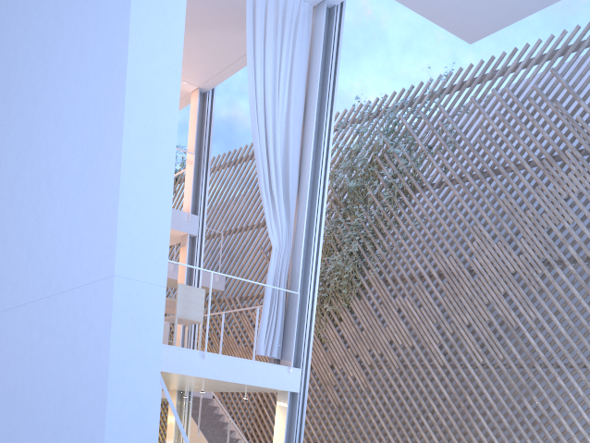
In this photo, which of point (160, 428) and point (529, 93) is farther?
point (160, 428)

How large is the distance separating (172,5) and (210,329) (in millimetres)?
6837

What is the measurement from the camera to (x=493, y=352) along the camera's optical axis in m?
6.26

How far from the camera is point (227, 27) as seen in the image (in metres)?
6.51

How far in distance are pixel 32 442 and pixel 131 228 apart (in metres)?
1.22

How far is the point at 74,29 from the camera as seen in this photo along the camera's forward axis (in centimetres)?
361

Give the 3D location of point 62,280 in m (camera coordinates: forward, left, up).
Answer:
(3.35, 0.95, -0.24)

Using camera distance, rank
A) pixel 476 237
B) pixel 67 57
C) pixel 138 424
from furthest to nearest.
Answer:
pixel 476 237 → pixel 67 57 → pixel 138 424

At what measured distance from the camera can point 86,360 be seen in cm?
297

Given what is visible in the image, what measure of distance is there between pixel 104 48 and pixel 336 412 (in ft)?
16.5

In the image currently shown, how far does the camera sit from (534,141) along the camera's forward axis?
6.57m

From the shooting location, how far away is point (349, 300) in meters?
7.78

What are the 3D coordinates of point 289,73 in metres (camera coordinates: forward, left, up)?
(5.92, 0.02, 0.89)

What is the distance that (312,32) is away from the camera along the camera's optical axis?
6.05 meters

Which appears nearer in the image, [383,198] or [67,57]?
[67,57]

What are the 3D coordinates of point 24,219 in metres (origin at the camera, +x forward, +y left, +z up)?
(3.98, 1.26, -0.01)

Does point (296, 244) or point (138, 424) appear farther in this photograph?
point (296, 244)

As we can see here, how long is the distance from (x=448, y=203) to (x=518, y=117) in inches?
33.7

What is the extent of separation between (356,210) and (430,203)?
3.17ft

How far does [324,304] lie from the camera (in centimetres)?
783

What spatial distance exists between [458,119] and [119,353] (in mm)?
5157

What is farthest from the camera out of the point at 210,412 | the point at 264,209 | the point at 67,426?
the point at 210,412

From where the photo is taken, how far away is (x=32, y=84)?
161 inches
